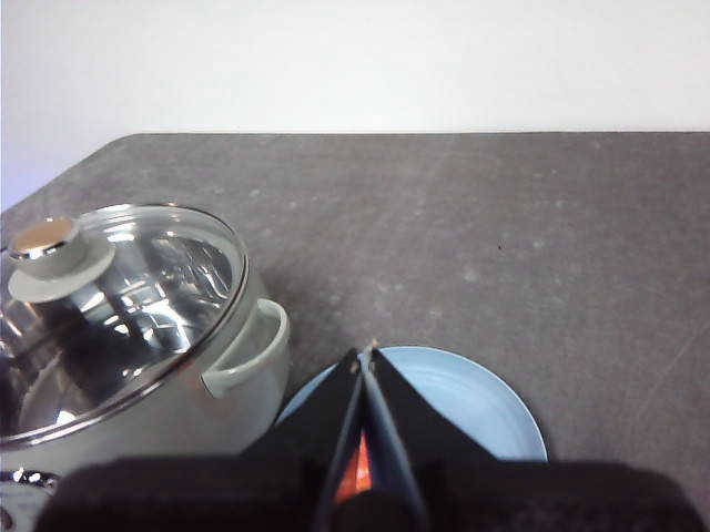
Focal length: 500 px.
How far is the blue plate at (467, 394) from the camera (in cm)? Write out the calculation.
Actual size ≈ 13.5 cm
Edges: (407, 346), (546, 457)
Size in the image = √((546 − 407)² + (457 − 346)²) = 178 px
Distance = focal length × actual size / size in the image = 500 × 13.5 / 178 = 37.9 cm
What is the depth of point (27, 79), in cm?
101.2
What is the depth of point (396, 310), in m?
0.497
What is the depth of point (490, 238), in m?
0.560
